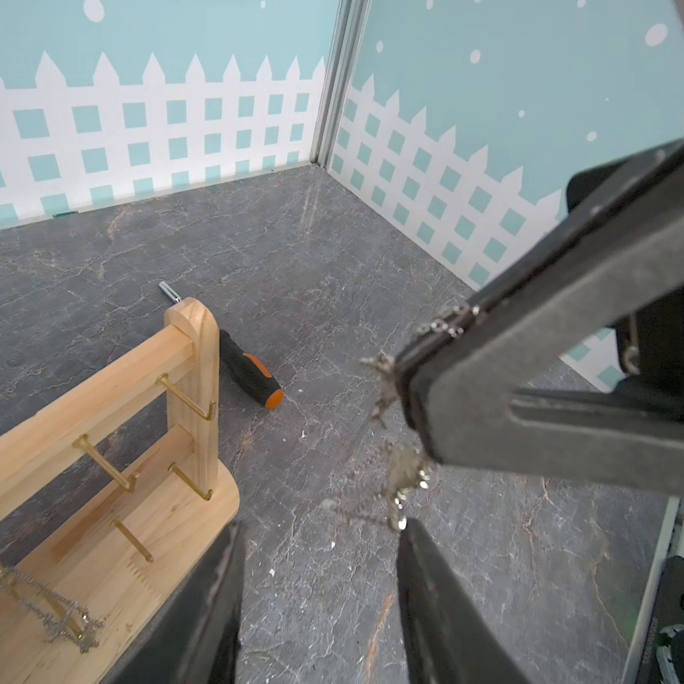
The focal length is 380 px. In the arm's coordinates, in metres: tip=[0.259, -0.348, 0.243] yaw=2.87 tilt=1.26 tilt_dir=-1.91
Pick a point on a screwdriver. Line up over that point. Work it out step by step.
Screwdriver: at (252, 376)
Spot straight below the gripper: (250, 669)
Error right in the image ~ -0.024 m
Error up in the image ~ 0.202 m
Image right, in the arm's axes = (cos(yaw), sin(yaw)) = (cos(2.87), sin(2.87)) = (-0.963, 0.268)
Image up, in the arm's axes = (-sin(yaw), cos(yaw)) = (-0.268, -0.963)
Move = error right * image right + error up * image up = -0.024 * (-0.963, 0.268) + 0.202 * (-0.268, -0.963) = (-0.031, -0.201) m
New position = tip + move = (0.259, -0.348) + (-0.031, -0.201) = (0.228, -0.549) m
Length of the move = sqrt((-0.031)**2 + (-0.201)**2) = 0.203 m
Lined up already (within 0.02 m)? 0.203 >= 0.02, so no
